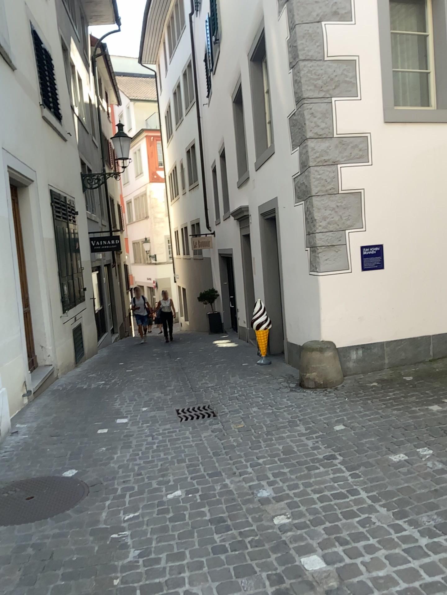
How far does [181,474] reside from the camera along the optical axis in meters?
3.44

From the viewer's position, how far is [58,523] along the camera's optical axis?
9.45ft

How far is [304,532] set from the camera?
2.56 meters

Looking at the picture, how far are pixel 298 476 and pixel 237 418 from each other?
140cm

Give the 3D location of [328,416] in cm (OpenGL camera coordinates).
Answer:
(91, -105, -433)

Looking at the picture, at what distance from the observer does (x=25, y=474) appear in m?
3.62

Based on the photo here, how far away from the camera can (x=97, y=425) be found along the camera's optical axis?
4.64m

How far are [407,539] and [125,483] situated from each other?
183 centimetres

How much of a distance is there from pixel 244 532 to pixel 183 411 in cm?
232

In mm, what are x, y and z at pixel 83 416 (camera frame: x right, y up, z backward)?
(-1399, -1199, -4945)

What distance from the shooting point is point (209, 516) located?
9.23ft

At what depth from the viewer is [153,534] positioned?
105 inches

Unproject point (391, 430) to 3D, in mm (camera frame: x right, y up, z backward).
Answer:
(1280, -1033, -3818)

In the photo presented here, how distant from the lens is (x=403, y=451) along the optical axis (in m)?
3.40

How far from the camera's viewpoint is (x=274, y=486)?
122 inches
